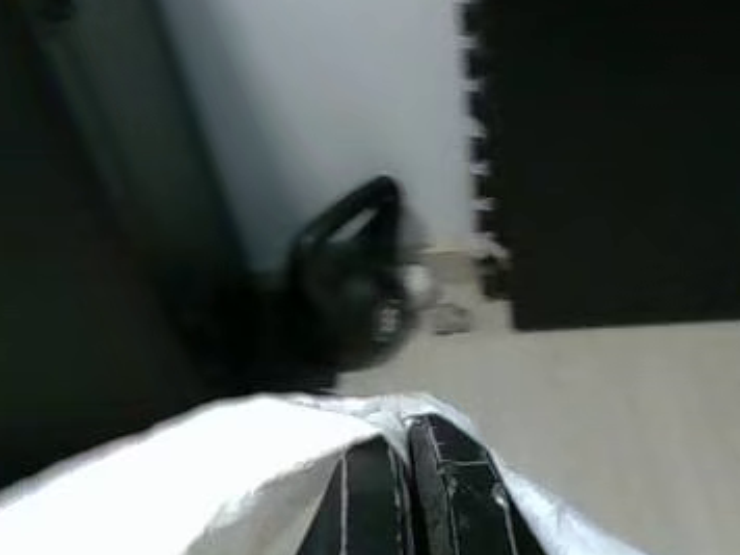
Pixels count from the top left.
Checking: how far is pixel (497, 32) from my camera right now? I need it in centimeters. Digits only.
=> 87.0
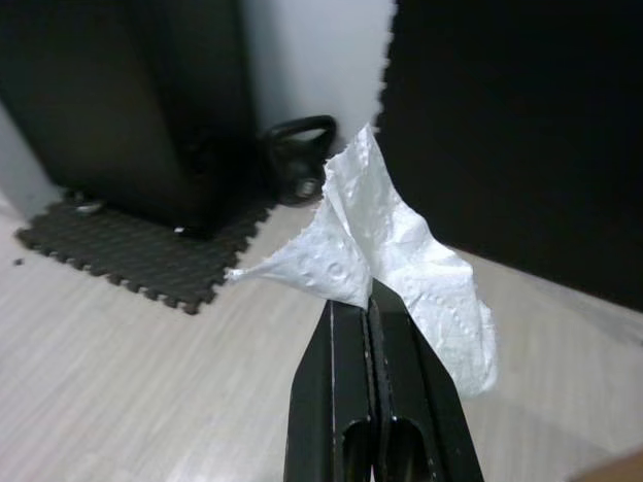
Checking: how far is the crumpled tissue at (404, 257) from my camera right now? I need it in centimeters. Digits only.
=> 14.2
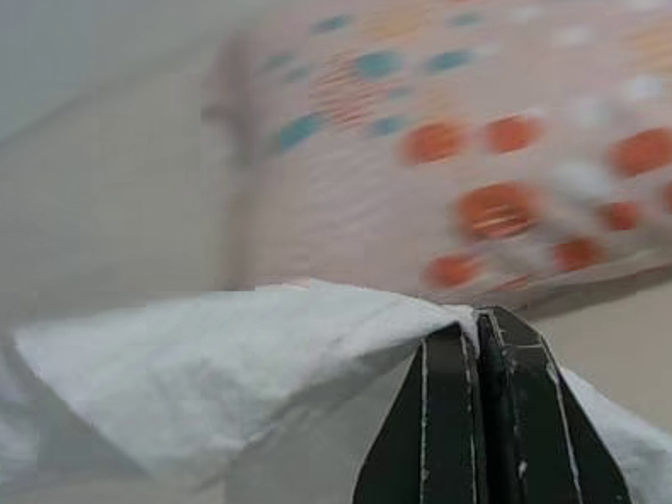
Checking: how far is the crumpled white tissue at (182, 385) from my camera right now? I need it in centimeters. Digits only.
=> 10.2
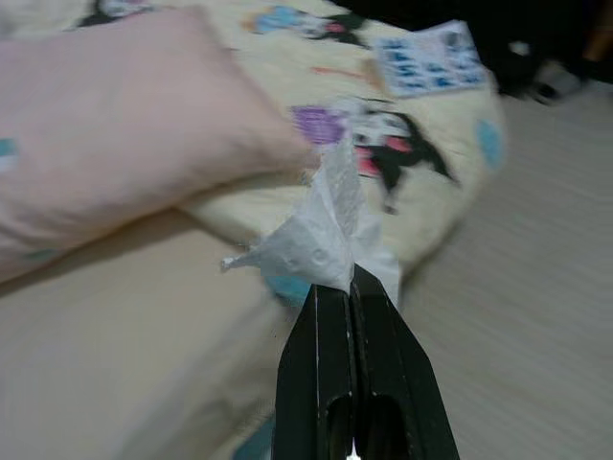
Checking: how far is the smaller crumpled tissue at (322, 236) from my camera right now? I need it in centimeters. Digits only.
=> 8.9
